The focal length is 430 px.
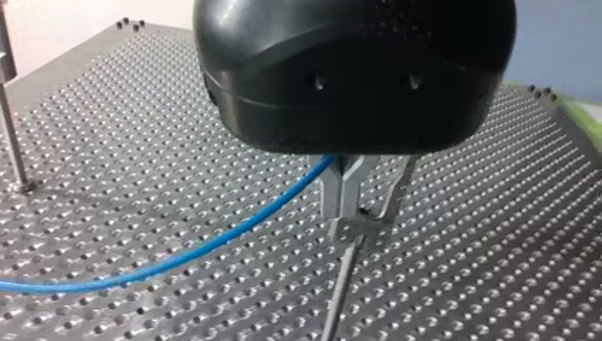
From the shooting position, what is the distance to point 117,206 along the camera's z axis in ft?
1.27

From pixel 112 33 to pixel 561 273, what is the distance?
748 mm

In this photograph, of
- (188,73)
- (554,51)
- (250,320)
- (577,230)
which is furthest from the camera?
(554,51)

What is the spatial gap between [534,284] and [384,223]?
23.9 centimetres

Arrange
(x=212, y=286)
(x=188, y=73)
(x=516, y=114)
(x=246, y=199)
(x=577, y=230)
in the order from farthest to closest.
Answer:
(x=516, y=114)
(x=188, y=73)
(x=577, y=230)
(x=246, y=199)
(x=212, y=286)

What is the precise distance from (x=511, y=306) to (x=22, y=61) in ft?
5.00

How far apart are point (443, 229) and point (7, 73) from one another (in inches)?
15.64

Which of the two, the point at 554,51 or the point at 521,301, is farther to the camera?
the point at 554,51

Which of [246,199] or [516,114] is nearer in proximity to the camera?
[246,199]

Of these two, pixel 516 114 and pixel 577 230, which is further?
pixel 516 114

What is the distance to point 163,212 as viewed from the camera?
1.283ft

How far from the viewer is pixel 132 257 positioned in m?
0.34

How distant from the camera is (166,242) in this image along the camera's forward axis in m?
0.36

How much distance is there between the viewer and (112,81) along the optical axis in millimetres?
595

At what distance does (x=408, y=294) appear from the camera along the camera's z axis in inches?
13.80

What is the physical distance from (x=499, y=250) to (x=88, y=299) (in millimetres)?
356

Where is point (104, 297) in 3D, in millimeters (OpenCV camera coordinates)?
(-142, 84, 309)

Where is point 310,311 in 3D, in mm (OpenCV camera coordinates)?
(4, 99, 324)

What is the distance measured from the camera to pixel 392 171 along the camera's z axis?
50.7cm

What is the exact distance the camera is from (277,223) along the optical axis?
399 millimetres

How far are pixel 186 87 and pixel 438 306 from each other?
44.9 cm

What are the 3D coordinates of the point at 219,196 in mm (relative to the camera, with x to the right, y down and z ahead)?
(-84, 16, 423)

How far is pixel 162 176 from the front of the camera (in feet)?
1.43
